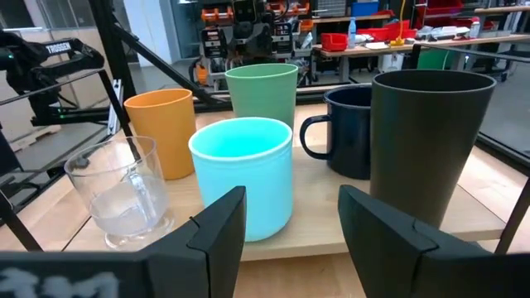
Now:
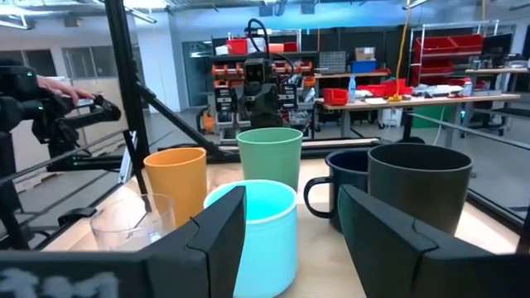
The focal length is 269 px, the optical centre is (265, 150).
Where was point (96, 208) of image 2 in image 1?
[87, 158]
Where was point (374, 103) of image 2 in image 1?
[375, 47]
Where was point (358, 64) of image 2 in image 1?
[359, 5]
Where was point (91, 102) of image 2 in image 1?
[68, 47]
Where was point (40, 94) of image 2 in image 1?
[7, 41]
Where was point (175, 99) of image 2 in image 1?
[166, 51]
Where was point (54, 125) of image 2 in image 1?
[30, 75]
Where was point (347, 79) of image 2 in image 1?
[347, 22]
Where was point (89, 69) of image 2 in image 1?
[68, 18]
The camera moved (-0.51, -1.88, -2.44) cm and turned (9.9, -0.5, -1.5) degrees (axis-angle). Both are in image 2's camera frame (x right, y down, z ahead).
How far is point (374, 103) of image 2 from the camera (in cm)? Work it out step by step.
Match in image 1: (375, 47)
Lens distortion: small
Corrected for the turn = (375, 47) rotated by (-9.9, 0.5, 1.5) degrees = (374, 100)
Disparity in y = 100 - 103 = -3 px, too small to triangulate
Estimated depth ≈ 229.9 cm
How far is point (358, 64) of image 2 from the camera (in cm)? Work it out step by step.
Match in image 1: (359, 5)
Lens distortion: small
Corrected for the turn = (359, 5) rotated by (-9.9, 0.5, 1.5) degrees = (358, 62)
Disparity in y = 62 - 64 = -2 px, too small to triangulate
Estimated depth ≈ 440.1 cm
